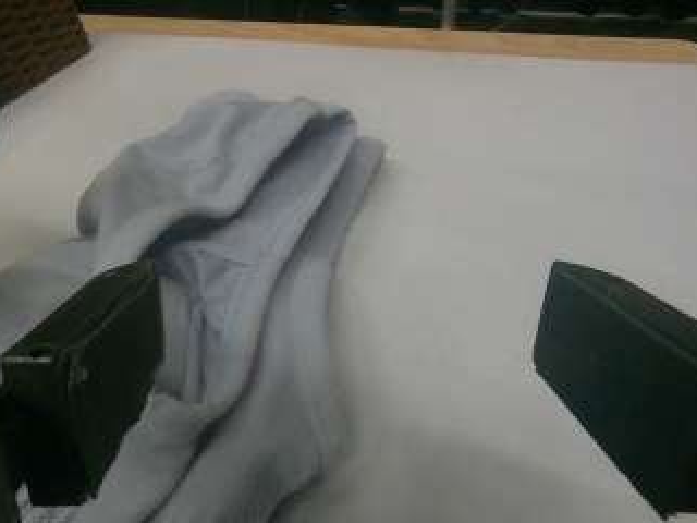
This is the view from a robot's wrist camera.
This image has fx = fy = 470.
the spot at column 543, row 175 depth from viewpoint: 11 in
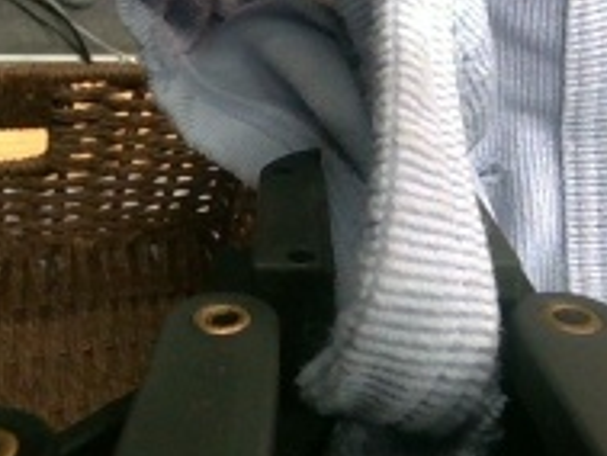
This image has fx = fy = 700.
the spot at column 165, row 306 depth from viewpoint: 13 in
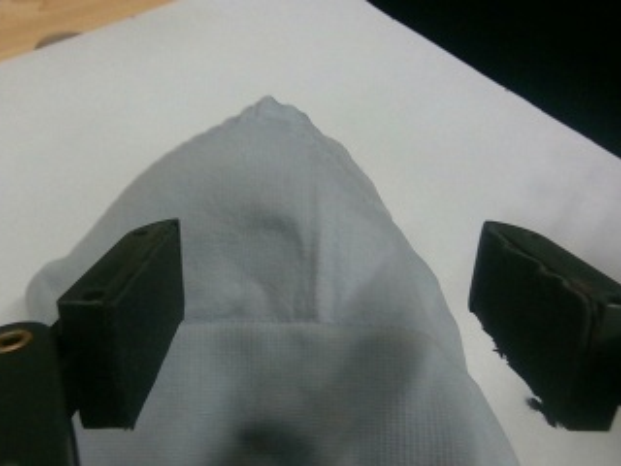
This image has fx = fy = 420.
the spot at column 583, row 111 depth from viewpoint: 22 in
